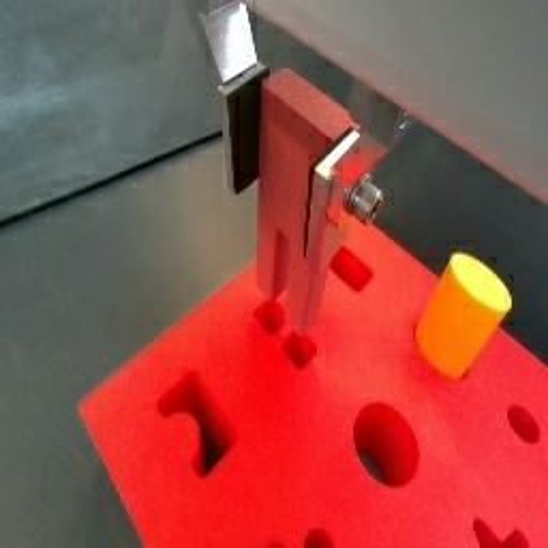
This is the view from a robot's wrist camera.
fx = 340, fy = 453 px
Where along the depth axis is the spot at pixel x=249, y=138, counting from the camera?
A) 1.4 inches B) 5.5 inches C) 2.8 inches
B) 5.5 inches
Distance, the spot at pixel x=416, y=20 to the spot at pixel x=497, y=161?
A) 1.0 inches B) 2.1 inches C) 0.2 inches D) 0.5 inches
A) 1.0 inches
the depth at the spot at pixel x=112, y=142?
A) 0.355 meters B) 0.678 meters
A) 0.355 meters
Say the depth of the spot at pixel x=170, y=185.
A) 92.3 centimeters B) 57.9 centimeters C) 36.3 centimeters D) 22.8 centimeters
C) 36.3 centimeters
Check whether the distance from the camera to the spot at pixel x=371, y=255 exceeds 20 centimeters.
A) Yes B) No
A) Yes
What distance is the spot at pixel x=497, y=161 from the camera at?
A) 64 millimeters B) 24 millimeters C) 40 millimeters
A) 64 millimeters
